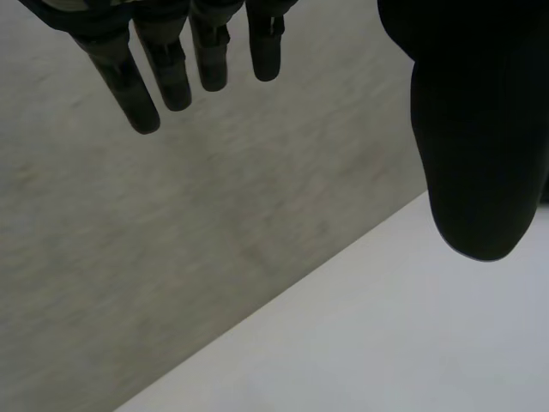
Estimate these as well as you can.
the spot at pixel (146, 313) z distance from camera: 59.8cm
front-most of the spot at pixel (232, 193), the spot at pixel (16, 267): the spot at pixel (16, 267)
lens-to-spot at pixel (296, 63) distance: 77.1cm
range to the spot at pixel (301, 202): 75.6cm
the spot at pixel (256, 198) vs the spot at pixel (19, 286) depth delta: 19.0cm
